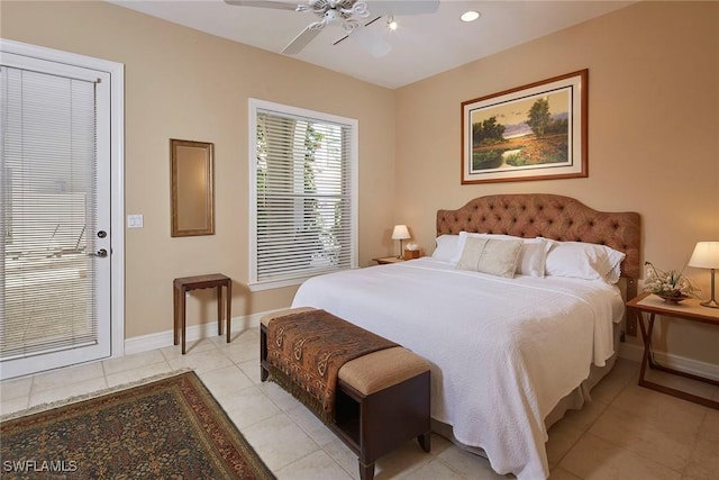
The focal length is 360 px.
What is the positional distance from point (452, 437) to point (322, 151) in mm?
3337

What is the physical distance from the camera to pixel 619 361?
3033mm

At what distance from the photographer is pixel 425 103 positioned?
15.1 feet

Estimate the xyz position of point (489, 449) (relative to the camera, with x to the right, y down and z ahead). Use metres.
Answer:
(0.60, 0.96, 1.64)

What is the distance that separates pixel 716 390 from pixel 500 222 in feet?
6.71

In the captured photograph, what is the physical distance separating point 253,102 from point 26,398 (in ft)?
9.87

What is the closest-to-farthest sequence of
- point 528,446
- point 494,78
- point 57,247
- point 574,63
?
1. point 528,446
2. point 57,247
3. point 574,63
4. point 494,78

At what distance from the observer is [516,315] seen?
1902 millimetres

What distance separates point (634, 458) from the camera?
1823 millimetres

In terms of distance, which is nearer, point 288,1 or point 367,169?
point 288,1

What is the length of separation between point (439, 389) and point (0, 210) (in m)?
3.22

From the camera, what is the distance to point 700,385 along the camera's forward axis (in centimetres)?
261

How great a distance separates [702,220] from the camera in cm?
265

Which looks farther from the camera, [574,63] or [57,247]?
[574,63]

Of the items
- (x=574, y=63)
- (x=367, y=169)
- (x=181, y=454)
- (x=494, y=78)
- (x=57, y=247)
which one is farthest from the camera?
(x=367, y=169)

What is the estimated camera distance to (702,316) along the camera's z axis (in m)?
2.24

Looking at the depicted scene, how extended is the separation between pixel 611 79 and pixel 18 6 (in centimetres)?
464

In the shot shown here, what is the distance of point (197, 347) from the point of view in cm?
327

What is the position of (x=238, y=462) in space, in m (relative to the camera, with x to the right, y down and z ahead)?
(-0.60, 1.11, 1.79)

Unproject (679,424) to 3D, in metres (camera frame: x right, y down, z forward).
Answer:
(1.90, 1.09, 2.12)

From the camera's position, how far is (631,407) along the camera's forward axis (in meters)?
2.30

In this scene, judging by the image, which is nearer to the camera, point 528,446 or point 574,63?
point 528,446

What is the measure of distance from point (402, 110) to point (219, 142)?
2.58m
